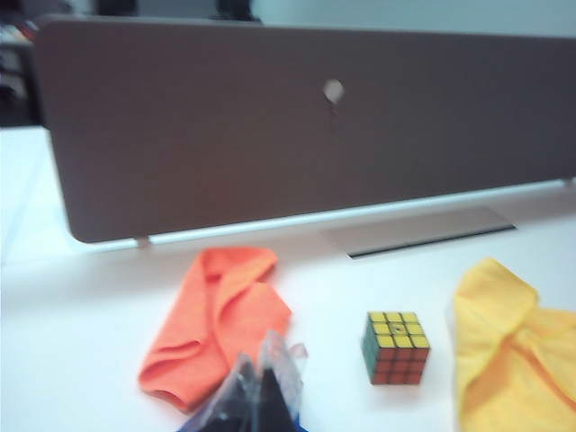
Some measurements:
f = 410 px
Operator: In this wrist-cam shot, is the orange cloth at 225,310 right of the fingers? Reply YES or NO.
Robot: NO.
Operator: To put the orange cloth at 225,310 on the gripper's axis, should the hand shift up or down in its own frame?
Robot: Down.
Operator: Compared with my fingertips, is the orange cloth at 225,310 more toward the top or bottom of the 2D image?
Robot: Top.
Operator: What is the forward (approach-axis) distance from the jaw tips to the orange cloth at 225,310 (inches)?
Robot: 12.8in.
